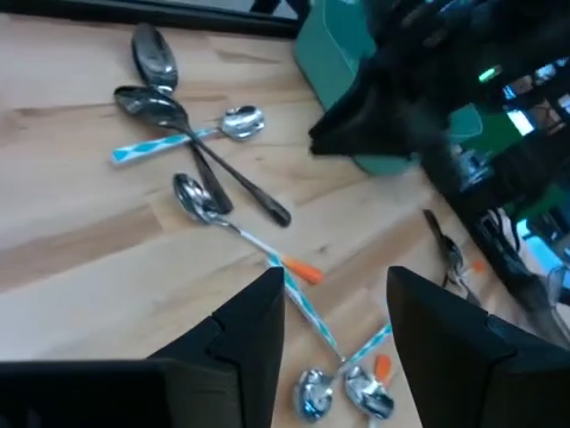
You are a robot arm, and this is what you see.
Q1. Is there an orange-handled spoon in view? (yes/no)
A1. yes

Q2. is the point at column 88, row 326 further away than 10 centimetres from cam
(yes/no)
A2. yes

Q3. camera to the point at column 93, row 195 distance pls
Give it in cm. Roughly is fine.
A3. Roughly 30 centimetres.

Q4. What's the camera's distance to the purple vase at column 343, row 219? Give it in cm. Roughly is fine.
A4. I don't see the purple vase anywhere in the frame.

